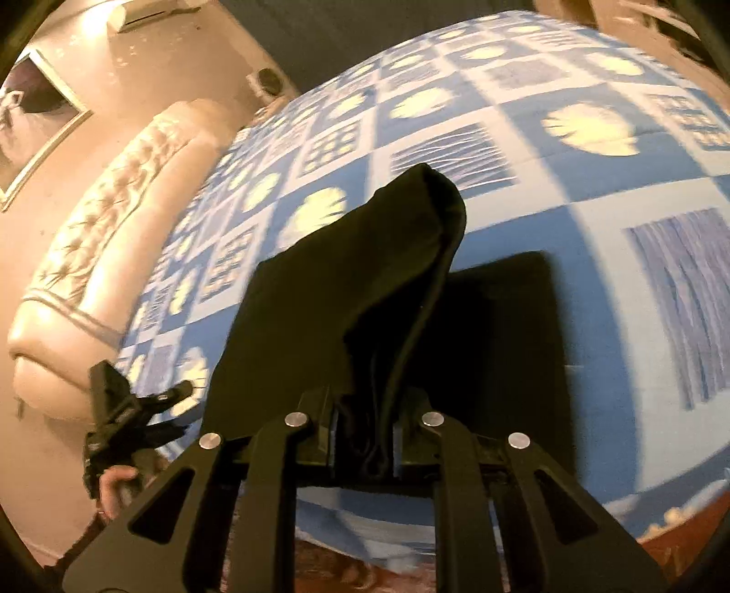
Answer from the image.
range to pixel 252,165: 34.8 inches
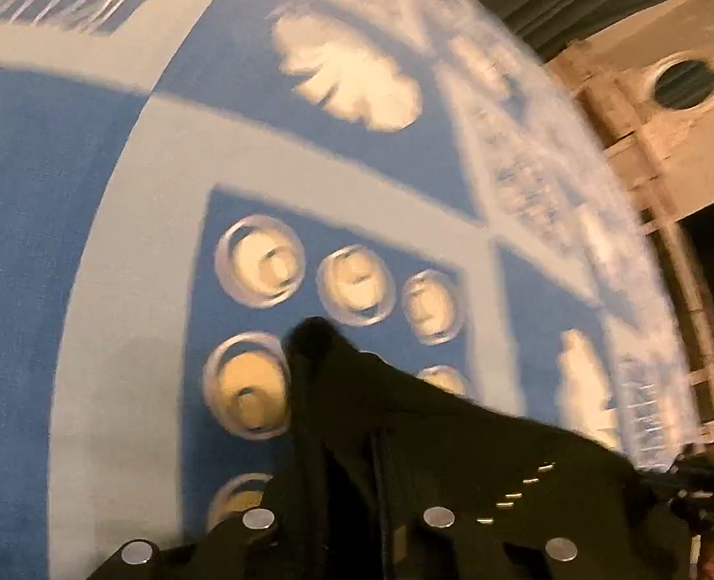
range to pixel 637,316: 21.1 inches
